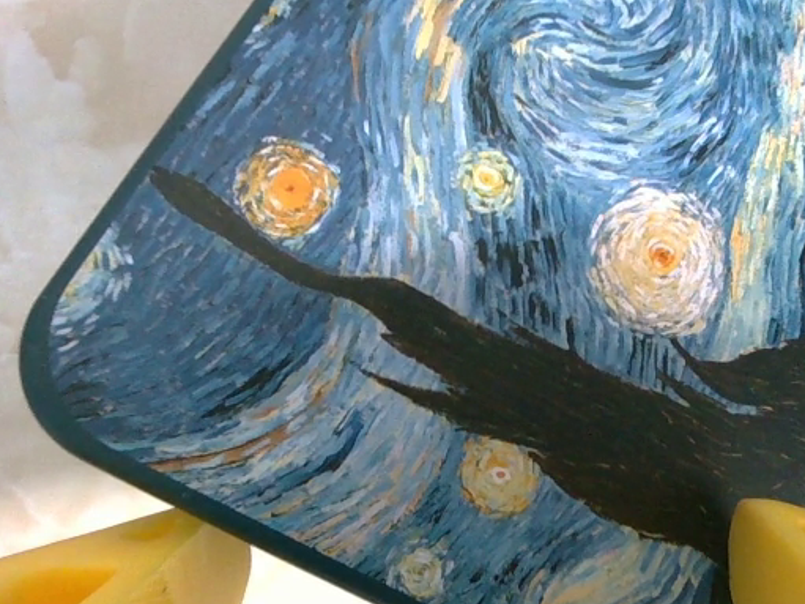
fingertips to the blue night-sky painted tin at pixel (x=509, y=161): right: 0.3 centimeters, up: 5.3 centimeters and forward: 1.6 centimeters
